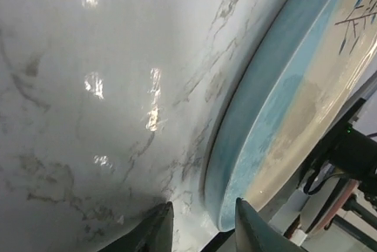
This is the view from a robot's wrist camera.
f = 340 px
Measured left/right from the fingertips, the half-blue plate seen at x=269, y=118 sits 3.7 cm to the right.
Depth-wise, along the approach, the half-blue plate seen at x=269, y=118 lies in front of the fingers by 5.7 cm.
